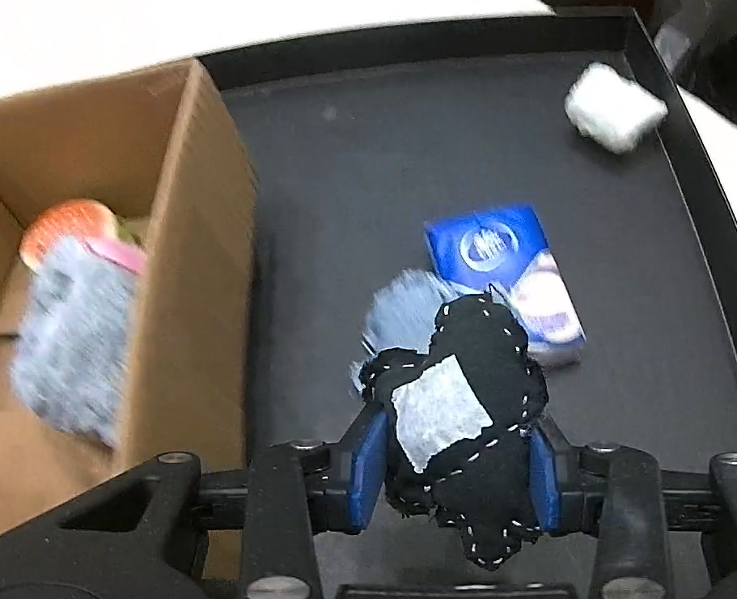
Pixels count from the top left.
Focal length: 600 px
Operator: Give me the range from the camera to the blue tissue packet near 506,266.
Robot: 9.4 in.
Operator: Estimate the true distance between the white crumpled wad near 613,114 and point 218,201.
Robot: 7.4 in.
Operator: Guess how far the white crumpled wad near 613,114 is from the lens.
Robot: 10.4 in.
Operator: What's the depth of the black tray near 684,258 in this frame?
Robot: 9.9 in.
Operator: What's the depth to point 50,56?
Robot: 16.7 in.
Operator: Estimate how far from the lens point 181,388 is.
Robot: 7.0 in.
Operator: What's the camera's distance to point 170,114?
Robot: 9.4 in.
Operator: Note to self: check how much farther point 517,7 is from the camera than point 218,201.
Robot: 5.1 in.
